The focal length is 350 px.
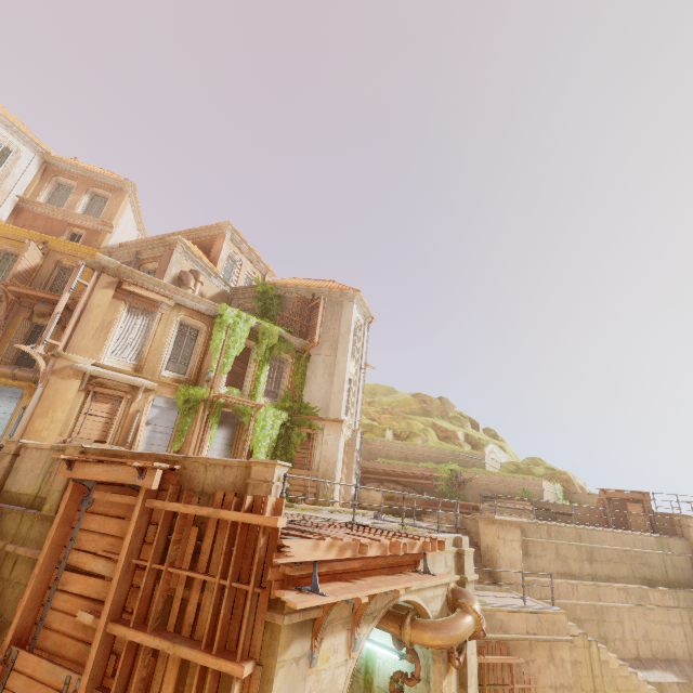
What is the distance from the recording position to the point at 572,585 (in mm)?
14398

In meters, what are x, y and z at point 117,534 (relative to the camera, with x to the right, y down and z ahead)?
(-4.36, 3.58, 6.60)

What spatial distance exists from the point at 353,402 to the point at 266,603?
17251mm

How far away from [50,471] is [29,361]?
15.3 m

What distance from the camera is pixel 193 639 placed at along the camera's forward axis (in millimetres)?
5391

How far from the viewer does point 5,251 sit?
2038 centimetres

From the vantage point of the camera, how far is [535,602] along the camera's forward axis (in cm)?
1197

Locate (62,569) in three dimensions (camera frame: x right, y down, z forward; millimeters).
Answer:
(-5470, 4282, 6668)

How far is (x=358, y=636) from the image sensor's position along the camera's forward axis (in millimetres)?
6434

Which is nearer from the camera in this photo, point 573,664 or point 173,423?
point 573,664

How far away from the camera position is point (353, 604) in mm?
6625

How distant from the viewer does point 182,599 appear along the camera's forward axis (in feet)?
18.9

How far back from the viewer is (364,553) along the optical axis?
5844mm

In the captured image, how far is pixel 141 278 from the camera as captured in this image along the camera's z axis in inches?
634

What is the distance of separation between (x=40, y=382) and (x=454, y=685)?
54.4ft

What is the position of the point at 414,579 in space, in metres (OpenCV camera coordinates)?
(1.35, 4.67, 6.93)

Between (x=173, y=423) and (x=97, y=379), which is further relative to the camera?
(x=173, y=423)

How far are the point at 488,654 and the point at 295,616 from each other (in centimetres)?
854

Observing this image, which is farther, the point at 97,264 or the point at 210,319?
the point at 210,319

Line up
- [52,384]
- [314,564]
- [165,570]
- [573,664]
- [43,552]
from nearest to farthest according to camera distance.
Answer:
1. [314,564]
2. [165,570]
3. [43,552]
4. [573,664]
5. [52,384]

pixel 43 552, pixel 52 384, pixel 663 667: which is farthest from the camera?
pixel 663 667

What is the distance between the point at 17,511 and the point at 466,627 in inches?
420

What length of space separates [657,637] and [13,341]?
33726 mm
